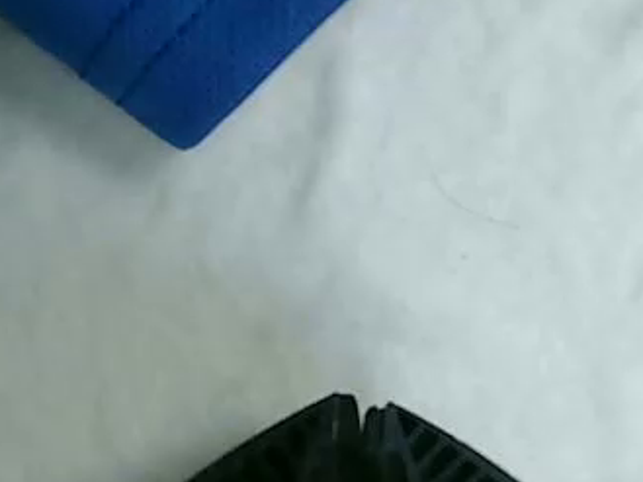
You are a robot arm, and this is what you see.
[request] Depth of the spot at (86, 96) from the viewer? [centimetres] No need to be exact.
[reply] The camera is 14 cm from the spot at (86, 96).
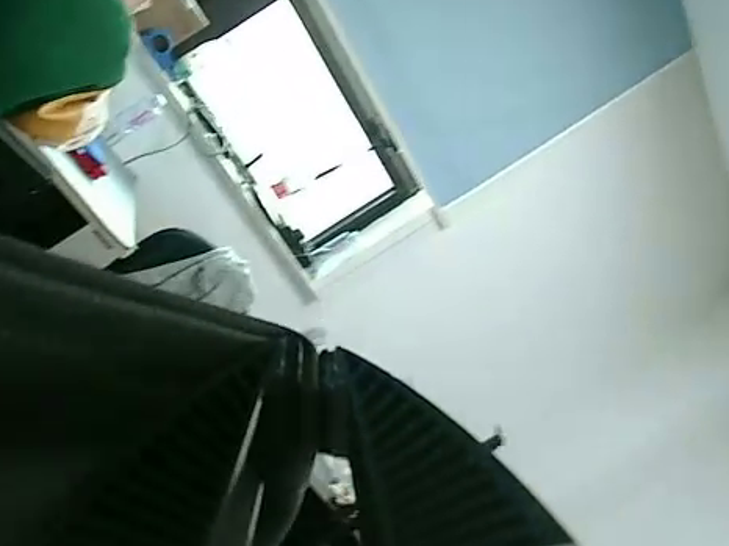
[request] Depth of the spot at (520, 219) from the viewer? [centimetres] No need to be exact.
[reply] The camera is 324 cm from the spot at (520, 219).
